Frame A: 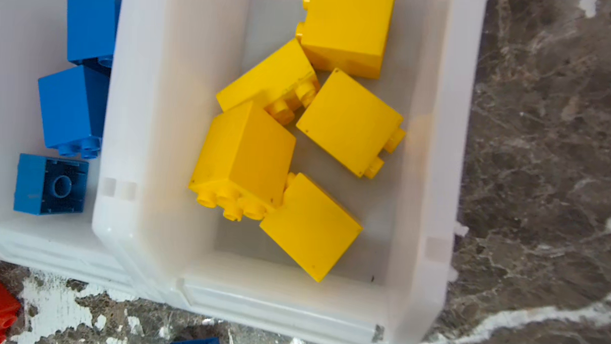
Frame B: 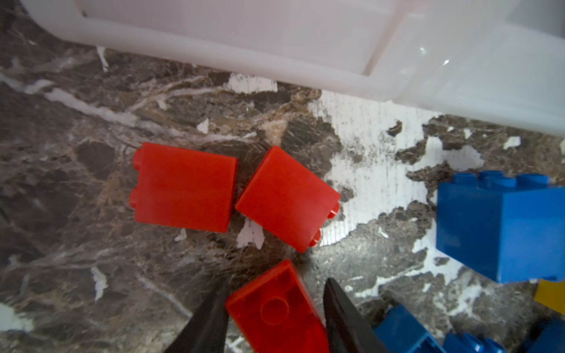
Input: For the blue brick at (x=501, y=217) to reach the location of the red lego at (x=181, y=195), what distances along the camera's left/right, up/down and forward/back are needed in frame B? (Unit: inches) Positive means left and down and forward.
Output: 5.4, -0.3, 0.0
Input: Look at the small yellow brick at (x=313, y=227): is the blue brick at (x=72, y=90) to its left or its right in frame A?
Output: left
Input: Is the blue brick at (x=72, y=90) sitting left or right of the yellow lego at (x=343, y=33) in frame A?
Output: left
